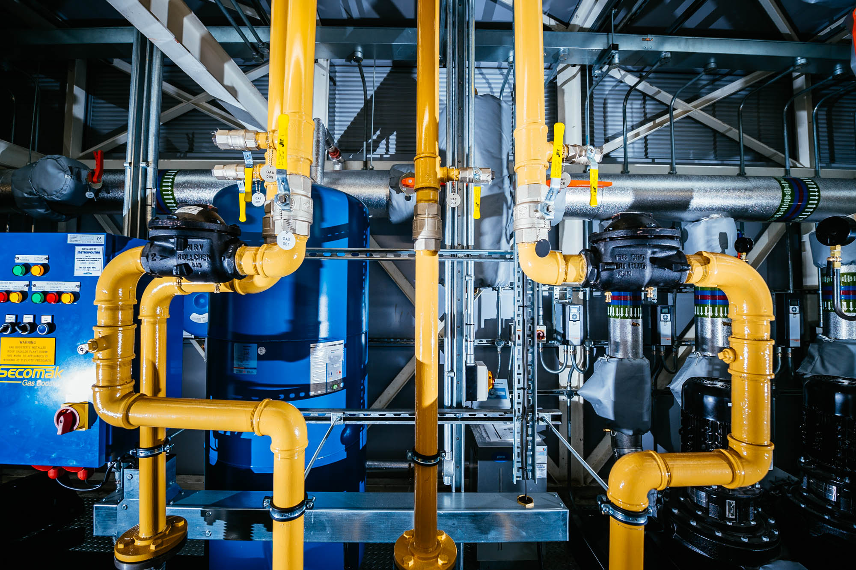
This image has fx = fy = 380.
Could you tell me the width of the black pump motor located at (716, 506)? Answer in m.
0.313
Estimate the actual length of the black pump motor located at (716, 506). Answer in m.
0.631
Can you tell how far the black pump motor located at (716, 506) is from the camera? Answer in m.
1.252
